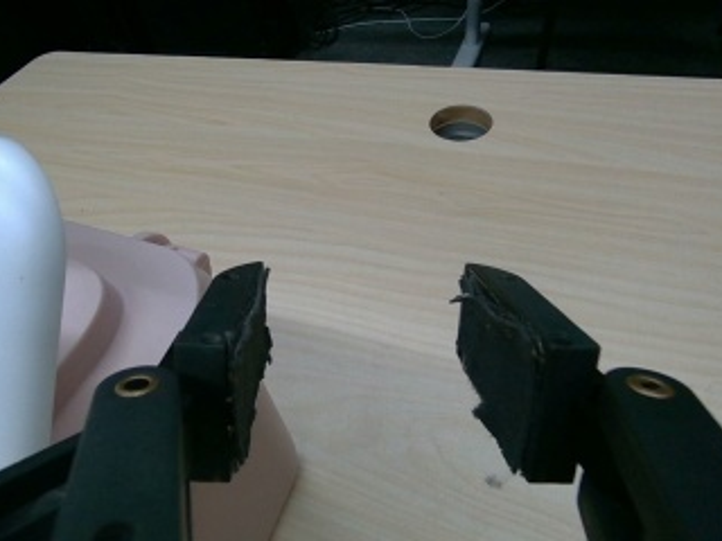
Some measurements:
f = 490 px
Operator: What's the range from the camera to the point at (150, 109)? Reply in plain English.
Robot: About 0.473 meters from the camera.
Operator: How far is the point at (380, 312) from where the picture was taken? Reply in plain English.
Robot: Looks like 0.298 meters.
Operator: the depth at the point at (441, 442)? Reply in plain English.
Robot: Close to 0.246 meters.
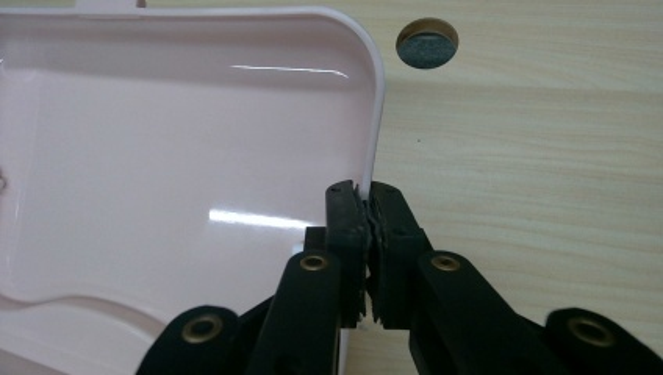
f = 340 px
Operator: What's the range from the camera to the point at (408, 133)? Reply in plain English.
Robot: About 0.259 meters from the camera.
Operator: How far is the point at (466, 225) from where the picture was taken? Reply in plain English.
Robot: Looks like 0.234 meters.
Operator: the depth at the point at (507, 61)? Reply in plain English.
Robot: Close to 0.257 meters.
